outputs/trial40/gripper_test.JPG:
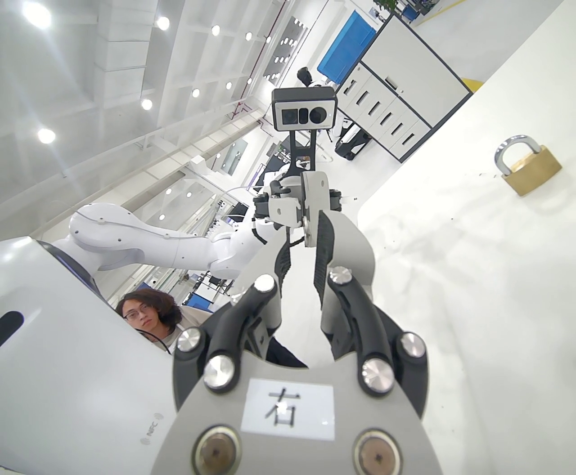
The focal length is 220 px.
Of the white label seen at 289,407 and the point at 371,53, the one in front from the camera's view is the white label seen at 289,407.
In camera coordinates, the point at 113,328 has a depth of 33.8 cm.
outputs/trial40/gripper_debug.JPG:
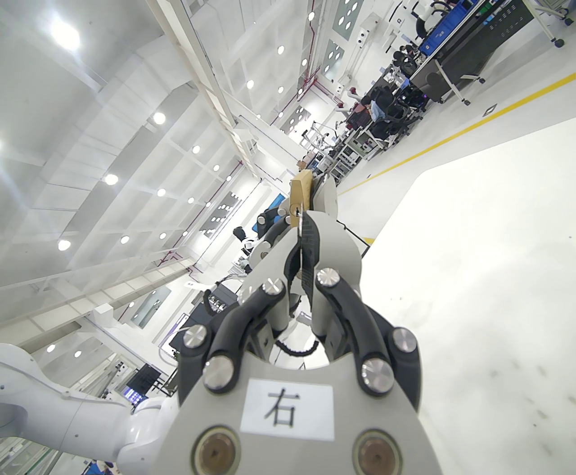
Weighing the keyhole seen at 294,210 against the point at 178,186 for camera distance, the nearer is the keyhole seen at 294,210.
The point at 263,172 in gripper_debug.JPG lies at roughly 627.2 cm from the camera.
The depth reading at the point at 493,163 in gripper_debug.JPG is 35.5 cm.
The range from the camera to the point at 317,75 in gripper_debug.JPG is 627.3 cm.
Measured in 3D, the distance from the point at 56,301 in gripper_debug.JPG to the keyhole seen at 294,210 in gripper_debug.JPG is 558.9 cm.
